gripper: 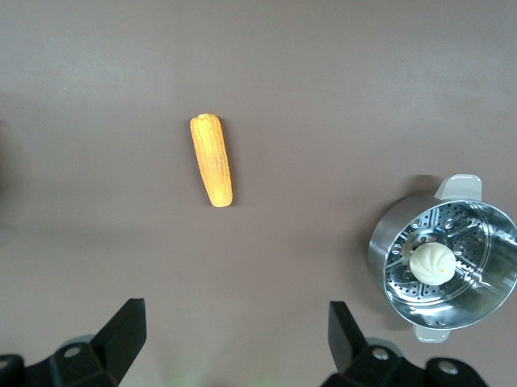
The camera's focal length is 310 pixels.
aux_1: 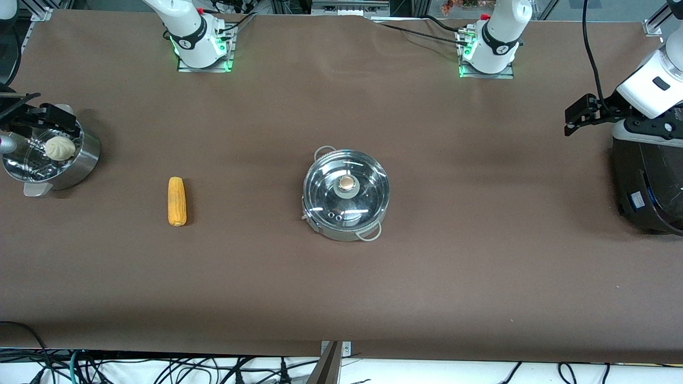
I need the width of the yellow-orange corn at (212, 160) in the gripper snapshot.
Looks like 4.8cm.
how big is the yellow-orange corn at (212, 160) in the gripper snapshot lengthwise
I'd say 15.6cm.
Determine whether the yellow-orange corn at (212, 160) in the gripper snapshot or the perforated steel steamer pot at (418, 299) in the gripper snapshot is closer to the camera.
The yellow-orange corn is nearer the lens.
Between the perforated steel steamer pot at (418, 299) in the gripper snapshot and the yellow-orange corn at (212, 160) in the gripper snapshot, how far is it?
About 48.4cm.
